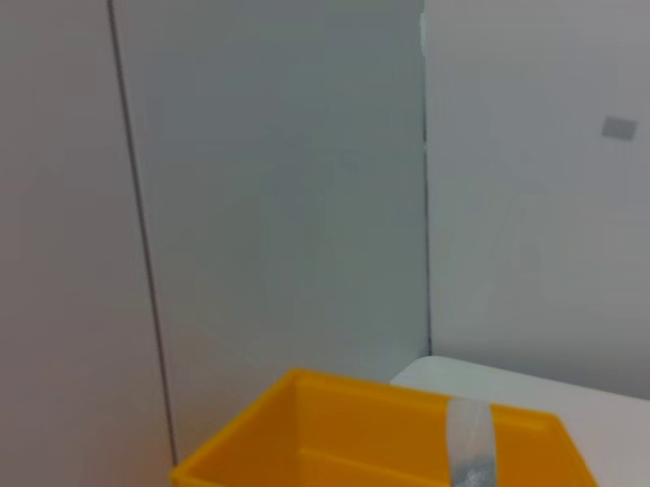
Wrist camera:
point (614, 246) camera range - 65.9cm
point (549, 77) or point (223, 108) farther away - point (549, 77)
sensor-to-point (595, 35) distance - 61.8cm
